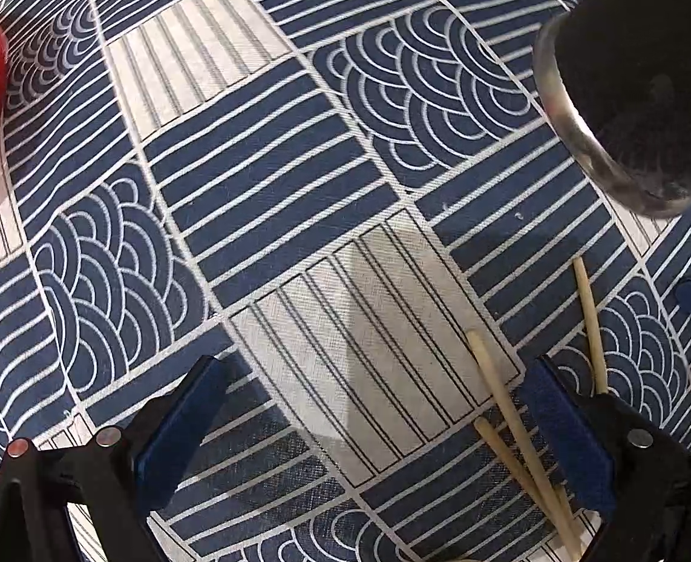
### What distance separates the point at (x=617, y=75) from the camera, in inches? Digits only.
3.2

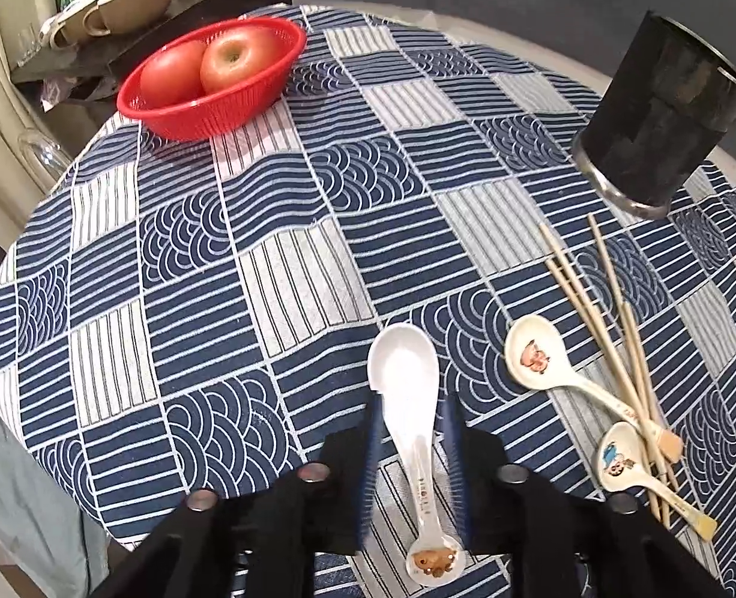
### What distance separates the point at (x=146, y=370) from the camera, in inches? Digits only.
7.7

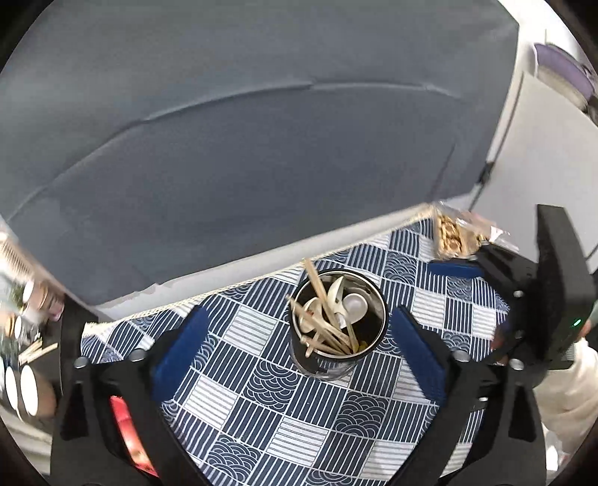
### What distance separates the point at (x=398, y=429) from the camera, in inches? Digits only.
9.7

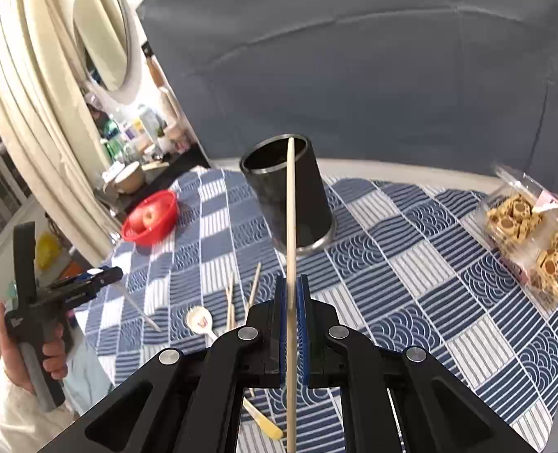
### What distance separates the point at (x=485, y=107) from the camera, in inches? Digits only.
10.8

